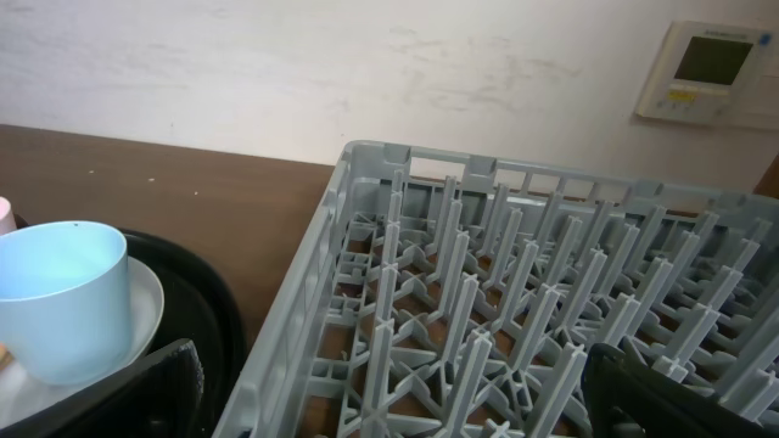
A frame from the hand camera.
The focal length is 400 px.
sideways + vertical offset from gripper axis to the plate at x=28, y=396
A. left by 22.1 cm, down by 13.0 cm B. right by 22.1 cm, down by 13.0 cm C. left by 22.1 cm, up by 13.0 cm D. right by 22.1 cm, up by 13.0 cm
A. left by 22.1 cm, down by 13.0 cm

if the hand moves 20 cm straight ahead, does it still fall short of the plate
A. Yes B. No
B. No

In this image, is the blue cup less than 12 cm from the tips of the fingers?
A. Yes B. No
B. No

